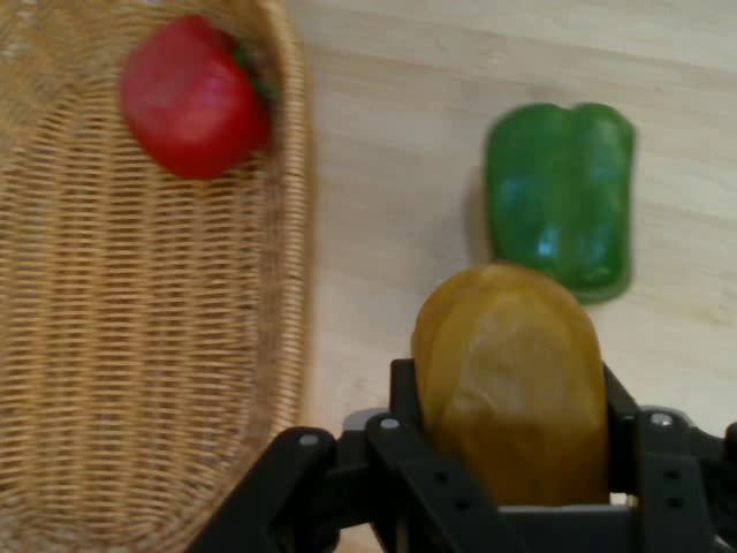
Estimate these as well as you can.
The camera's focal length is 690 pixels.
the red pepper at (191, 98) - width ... 6.3 centimetres.
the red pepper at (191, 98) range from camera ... 31.8 centimetres.
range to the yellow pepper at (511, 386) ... 14.9 centimetres.
